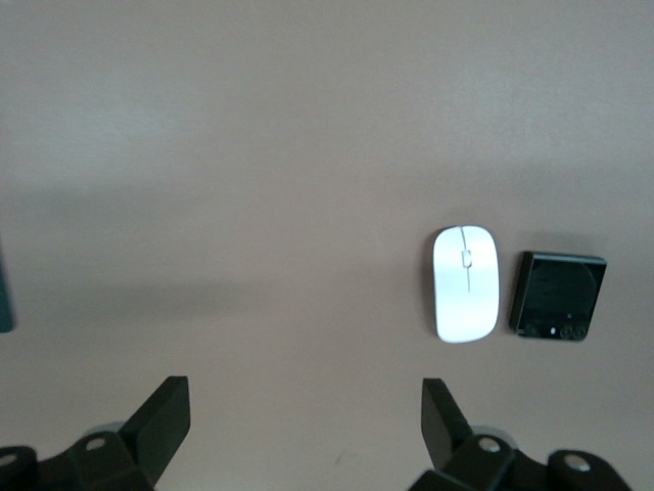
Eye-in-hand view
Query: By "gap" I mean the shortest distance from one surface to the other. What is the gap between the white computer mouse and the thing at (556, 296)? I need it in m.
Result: 0.022
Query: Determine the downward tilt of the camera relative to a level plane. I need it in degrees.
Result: 77
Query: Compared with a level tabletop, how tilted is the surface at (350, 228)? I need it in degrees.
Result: 0
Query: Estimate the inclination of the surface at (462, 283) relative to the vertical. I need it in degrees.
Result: 87
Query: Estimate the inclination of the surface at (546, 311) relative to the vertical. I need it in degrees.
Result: 88
